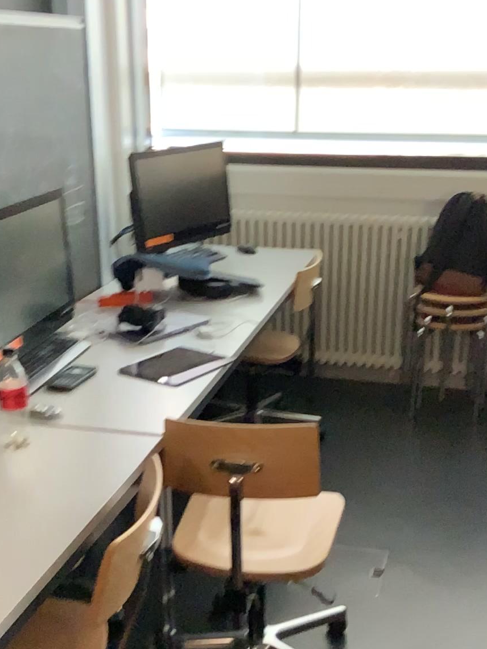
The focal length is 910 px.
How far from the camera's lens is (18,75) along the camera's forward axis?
2.79 meters

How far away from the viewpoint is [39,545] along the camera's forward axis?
1.60m

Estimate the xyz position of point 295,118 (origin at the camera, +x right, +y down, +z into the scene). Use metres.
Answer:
(0.26, -1.01, 4.56)

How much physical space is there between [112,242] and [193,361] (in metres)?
1.12

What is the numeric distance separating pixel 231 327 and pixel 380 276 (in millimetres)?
1663

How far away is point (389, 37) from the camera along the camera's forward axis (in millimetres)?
4347

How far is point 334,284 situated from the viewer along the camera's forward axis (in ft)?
14.6

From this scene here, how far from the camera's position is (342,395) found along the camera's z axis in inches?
173

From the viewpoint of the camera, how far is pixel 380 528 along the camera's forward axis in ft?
10.2

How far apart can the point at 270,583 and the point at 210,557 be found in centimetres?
16

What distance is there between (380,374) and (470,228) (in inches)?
34.0

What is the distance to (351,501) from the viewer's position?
3.33 m

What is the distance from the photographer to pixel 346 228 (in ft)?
14.4

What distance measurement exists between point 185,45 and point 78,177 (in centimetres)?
164

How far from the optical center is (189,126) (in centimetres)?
454

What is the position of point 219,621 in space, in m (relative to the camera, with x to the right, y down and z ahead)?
(-0.07, 0.86, 2.56)

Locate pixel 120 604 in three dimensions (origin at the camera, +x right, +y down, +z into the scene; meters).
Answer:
(-0.33, 0.75, 2.39)
